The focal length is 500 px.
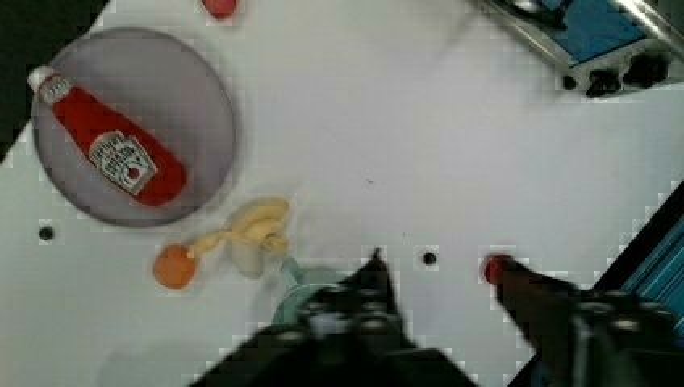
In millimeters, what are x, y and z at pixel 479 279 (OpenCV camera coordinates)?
(165, 115, 629)

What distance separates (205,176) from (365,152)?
0.196 metres

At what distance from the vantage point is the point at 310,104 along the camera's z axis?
0.633m

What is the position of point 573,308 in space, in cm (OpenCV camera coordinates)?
(5.7, 3.1, 12.8)

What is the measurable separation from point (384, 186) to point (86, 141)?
33.8 cm

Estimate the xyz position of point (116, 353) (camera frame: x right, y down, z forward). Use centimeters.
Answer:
(-27.0, 19.6, 60.1)

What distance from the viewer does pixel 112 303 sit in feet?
1.961

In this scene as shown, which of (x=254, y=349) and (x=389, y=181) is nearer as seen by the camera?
(x=254, y=349)

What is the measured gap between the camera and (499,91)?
64.9 centimetres

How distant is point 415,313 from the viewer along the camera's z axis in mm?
625

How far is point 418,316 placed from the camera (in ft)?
2.049

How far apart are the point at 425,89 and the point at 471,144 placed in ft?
0.300

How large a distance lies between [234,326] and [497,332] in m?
0.321

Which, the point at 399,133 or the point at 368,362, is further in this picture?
the point at 399,133

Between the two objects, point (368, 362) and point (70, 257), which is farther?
point (70, 257)

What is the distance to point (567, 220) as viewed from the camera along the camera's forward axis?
0.638 metres

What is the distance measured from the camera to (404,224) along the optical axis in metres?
0.637

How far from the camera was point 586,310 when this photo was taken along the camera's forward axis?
0.413 ft

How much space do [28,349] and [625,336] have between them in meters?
0.673

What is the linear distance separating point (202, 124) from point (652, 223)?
1.846 ft

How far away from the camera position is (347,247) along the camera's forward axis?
0.629 m
